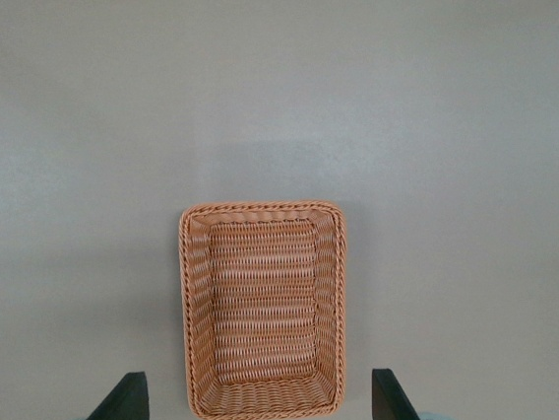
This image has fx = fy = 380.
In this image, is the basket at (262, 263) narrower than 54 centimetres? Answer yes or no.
Yes.
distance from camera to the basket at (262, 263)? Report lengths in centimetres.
~61.4 centimetres.
